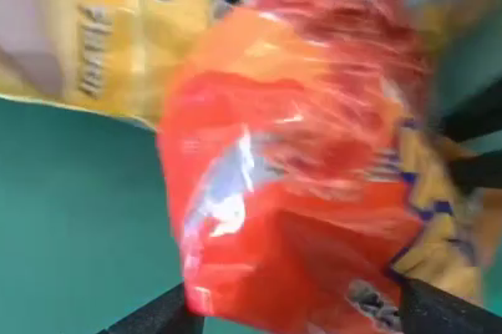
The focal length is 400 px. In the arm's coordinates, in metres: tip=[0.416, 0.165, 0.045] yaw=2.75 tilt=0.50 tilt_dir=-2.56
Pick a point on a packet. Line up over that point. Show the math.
Packet: at (318, 208)
Where the gripper would land: (304, 296)
Offset right in the picture ≈ -0.007 m (as if seen from straight overhead; perspective puts the point's pixel right of the landing spot)
Offset up in the picture ≈ 0.021 m
Picture right, in the arm's axes = (cos(yaw), sin(yaw)) = (cos(2.75), sin(2.75)) = (-0.924, 0.382)
Picture up, in the arm's axes = (-sin(yaw), cos(yaw)) = (-0.382, -0.924)
Move = offset right × picture right + offset up × picture up = -0.007 × (-0.924, 0.382) + 0.021 × (-0.382, -0.924) = (-0.002, -0.022) m
New position = tip + move = (0.416, 0.165) + (-0.002, -0.022) = (0.414, 0.143) m
Distance to move = √((-0.002)² + (-0.022)²) = 0.022 m
Lined up before the move (within 0.02 m)? 0.022 ≥ 0.02, so no
